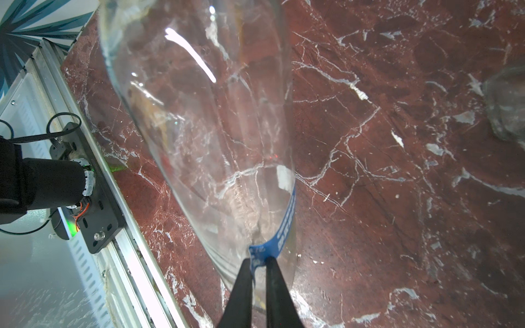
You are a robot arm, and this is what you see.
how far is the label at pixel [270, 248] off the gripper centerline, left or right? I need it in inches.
right: 0.2 in
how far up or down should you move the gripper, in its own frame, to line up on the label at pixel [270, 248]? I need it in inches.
up: 0.5 in
